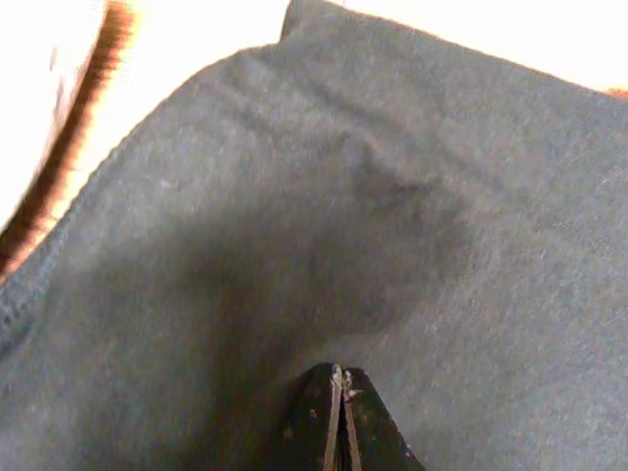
dark fabric pixel	(x=449, y=236)
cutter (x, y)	no cutter in view
pixel (x=172, y=360) depth	11.1cm
